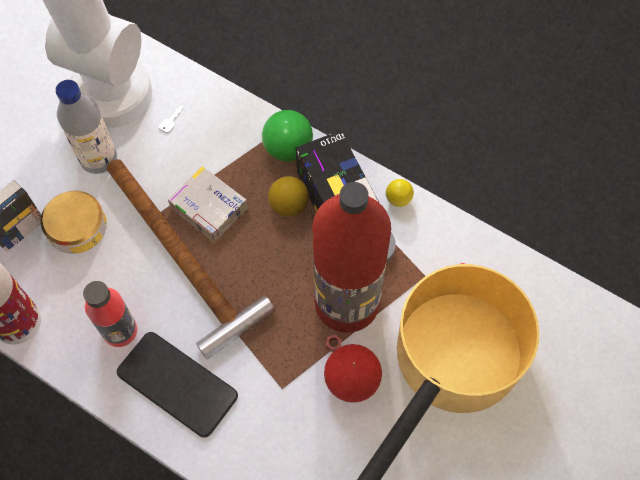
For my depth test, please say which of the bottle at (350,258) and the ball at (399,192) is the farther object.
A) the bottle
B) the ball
B
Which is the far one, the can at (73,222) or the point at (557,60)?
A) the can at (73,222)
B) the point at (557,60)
B
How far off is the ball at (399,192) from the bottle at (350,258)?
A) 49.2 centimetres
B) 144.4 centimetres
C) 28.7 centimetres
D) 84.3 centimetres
C
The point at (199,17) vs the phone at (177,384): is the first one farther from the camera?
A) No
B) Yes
B
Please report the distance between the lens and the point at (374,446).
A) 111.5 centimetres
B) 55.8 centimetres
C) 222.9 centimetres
A
